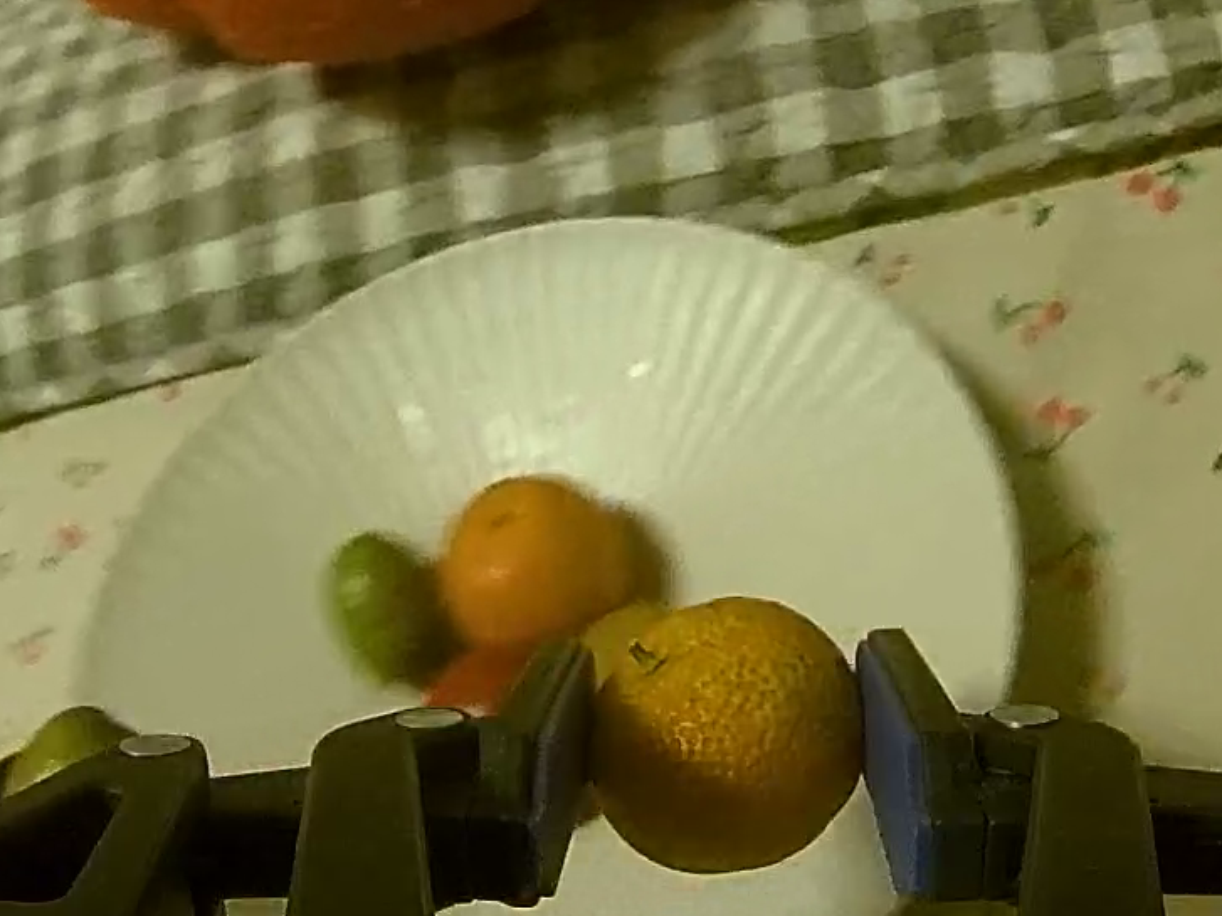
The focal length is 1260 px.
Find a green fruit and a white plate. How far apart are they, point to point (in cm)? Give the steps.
Green fruit: at (375, 584), depth ≈ 26.8 cm
White plate: at (795, 447), depth ≈ 27.1 cm
Gap across the image ≈ 9.8 cm
Depth gap = 27.1 - 26.8 = 0.3 cm
Straight-line distance = sqrt(gap across the image^2 + depth gap^2) = sqrt(9.8^2 + 0.3^2) = 9.8 cm
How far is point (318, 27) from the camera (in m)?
0.32
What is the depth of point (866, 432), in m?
0.26
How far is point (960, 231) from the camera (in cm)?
31.2
